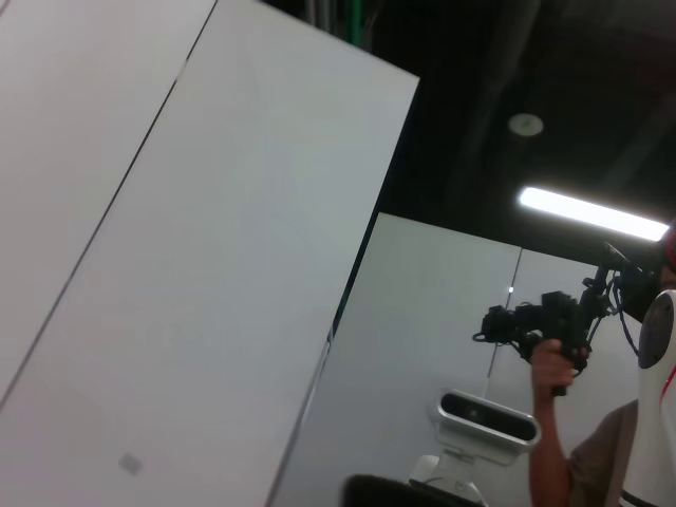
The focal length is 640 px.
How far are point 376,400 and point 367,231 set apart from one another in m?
0.553

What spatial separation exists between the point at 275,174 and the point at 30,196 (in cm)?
36.3

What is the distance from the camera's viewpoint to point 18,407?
0.879 meters

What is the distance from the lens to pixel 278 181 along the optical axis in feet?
3.447

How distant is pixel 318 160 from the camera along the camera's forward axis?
107.8 cm

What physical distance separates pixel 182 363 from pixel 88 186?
0.969 ft

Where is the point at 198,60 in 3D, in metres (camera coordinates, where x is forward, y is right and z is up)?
(1.072, -0.220, 0.324)

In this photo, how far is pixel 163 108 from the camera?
103.4 centimetres

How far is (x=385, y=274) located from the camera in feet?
5.278

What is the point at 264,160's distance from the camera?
1.056 m

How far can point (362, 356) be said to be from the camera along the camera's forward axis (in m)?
1.521

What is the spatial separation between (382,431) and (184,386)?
26.02 inches

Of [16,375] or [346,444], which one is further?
[346,444]

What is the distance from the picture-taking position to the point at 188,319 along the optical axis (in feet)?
3.156

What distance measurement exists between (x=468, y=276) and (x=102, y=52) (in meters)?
0.999

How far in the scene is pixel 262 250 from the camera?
39.93 inches

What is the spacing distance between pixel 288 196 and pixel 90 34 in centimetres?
39.1

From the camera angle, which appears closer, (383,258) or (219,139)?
(219,139)

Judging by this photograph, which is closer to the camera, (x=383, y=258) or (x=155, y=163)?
(x=155, y=163)

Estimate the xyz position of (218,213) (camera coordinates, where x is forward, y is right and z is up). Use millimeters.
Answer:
(1014, -178, 67)

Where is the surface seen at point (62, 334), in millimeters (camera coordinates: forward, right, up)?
(915, -378, -110)
